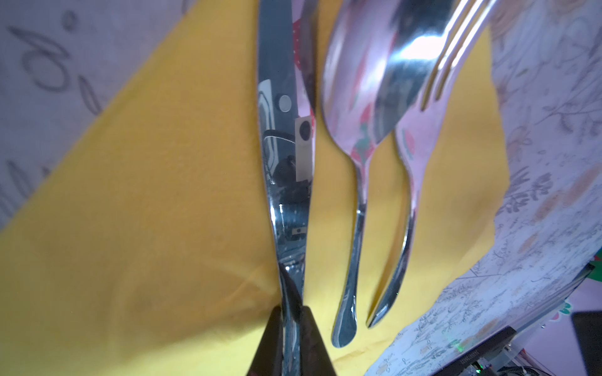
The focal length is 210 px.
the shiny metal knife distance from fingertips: 10.0 cm
